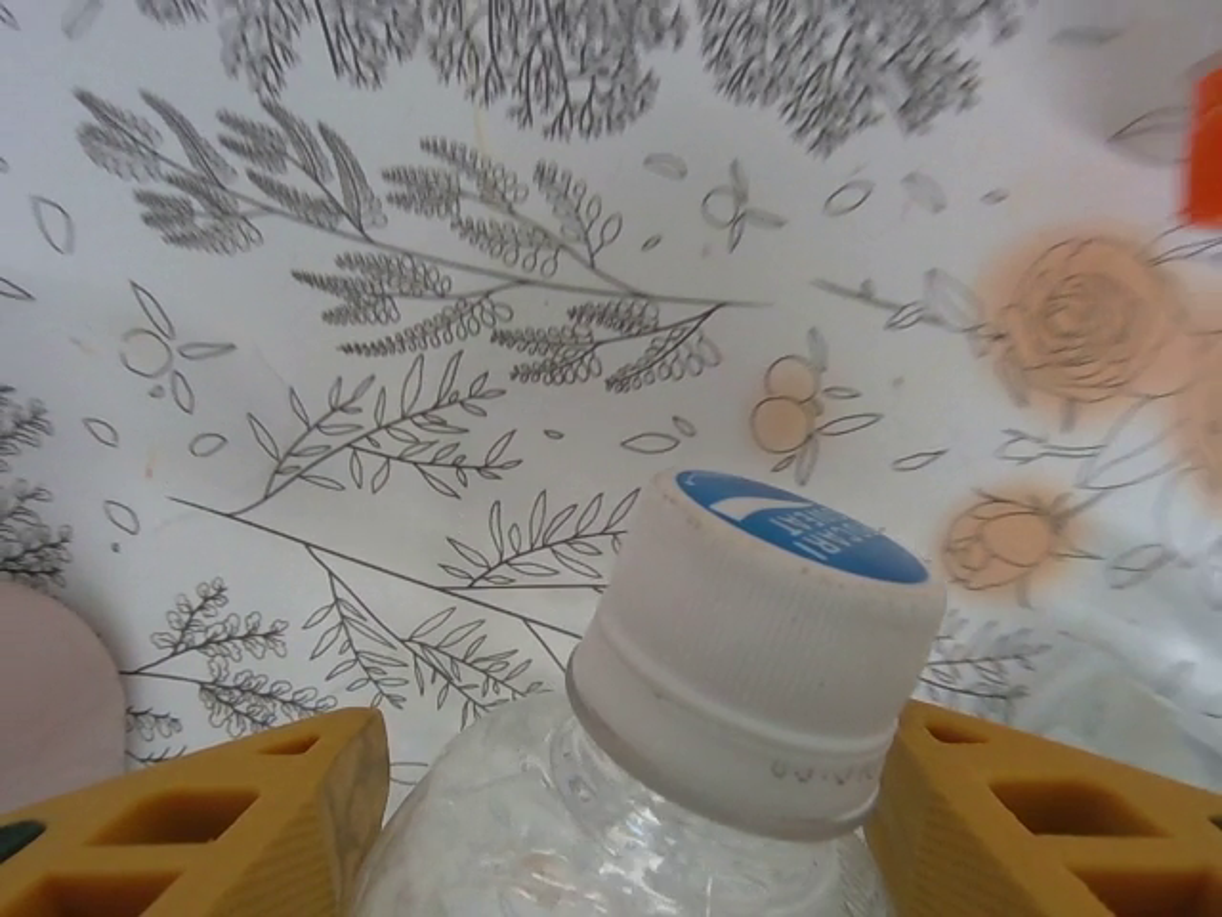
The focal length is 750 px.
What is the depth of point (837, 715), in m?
0.07
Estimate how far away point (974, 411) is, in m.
0.13
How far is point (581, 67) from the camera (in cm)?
11.6
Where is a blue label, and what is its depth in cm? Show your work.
Position in the image: (787, 520)
Endpoints: (676, 476), (926, 576)
Size in the image = √((926 − 676)² + (576 − 476)²) = 269 px
Actual size ≈ 2.7 cm
Distance = focal length × actual size / size in the image = 750 × 2.7 / 269 = 7.5 cm
